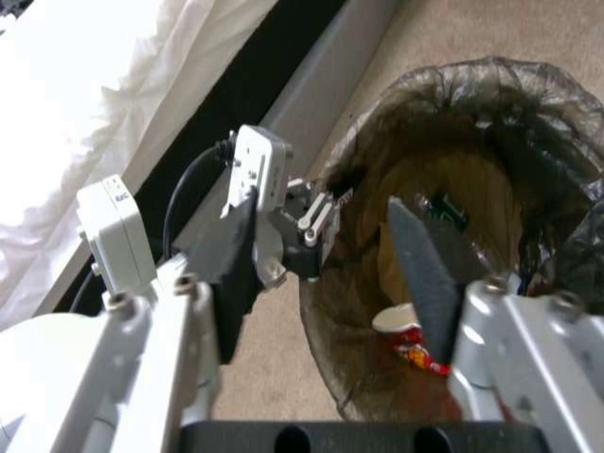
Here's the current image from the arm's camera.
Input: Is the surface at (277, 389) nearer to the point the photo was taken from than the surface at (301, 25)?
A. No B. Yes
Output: B
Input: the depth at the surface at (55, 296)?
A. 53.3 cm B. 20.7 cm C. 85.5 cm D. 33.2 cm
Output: A
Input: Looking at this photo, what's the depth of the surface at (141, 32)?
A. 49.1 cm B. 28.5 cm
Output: A
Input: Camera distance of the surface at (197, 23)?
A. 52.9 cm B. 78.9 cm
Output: A
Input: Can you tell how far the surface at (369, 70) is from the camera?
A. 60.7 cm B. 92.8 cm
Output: B
